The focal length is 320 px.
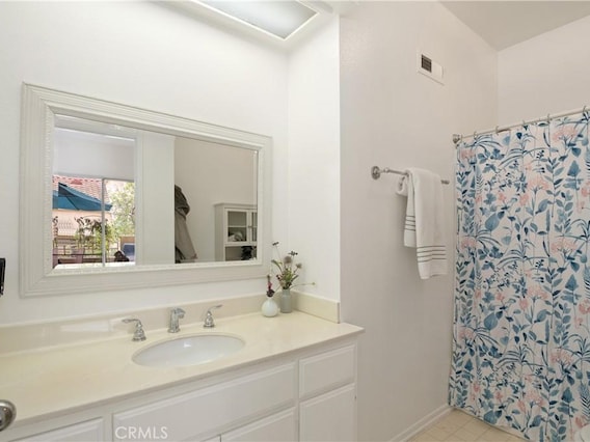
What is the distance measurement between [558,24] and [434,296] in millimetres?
2186

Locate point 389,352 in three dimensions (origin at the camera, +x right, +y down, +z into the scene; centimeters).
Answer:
(54, 75, 186)

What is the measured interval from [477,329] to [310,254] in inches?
51.6

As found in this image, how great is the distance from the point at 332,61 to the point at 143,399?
1.67 metres

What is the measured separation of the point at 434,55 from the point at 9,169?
2.38 meters

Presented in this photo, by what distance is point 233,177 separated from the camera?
5.87ft

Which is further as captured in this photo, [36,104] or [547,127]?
[547,127]

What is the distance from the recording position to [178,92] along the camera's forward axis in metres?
1.60

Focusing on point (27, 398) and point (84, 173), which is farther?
point (84, 173)

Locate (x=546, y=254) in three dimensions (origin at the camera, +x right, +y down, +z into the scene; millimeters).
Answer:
(1453, 195, 1893)

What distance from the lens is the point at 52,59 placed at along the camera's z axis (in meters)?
1.30

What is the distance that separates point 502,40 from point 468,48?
41 cm

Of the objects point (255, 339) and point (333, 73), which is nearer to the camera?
point (255, 339)

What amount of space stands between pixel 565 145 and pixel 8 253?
2713 mm

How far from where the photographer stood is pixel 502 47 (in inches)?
105

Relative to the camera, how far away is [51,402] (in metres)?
0.88

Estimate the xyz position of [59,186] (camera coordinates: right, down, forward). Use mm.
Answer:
(-952, -141, 1302)

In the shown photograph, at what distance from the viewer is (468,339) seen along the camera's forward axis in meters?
2.22

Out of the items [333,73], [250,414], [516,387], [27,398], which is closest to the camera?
[27,398]

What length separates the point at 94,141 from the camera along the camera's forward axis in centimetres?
139

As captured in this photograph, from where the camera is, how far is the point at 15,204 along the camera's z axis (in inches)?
48.0

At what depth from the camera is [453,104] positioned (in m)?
2.28

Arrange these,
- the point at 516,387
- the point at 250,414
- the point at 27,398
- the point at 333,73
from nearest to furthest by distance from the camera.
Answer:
the point at 27,398, the point at 250,414, the point at 333,73, the point at 516,387
